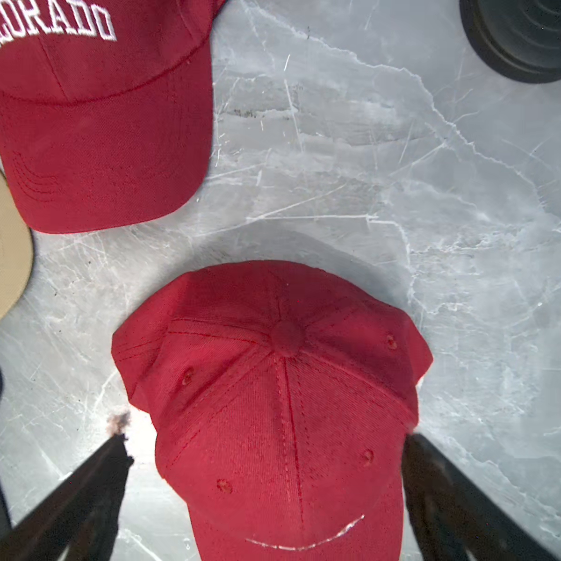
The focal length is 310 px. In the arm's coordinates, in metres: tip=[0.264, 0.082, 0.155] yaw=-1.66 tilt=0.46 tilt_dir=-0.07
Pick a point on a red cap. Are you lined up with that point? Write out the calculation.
Red cap: at (273, 369)
Going straight down, the gripper lands at: (268, 389)
Error right in the picture ~ 0.002 m
Error up in the picture ~ 0.008 m
Picture right, in the arm's axes = (cos(yaw), sin(yaw)) = (cos(-1.66), sin(-1.66)) = (-0.089, -0.996)
Picture up, in the arm's axes = (-sin(yaw), cos(yaw)) = (0.996, -0.089)
Move = error right * picture right + error up * picture up = 0.002 * (-0.089, -0.996) + 0.008 * (0.996, -0.089) = (0.008, -0.003) m
Target = tip + move = (0.264, 0.082) + (0.008, -0.003) = (0.272, 0.079) m
Distance to move = sqrt(0.008**2 + (-0.003)**2) = 0.009 m
Lined up (within 0.02 m)? 0.009 < 0.02, so yes
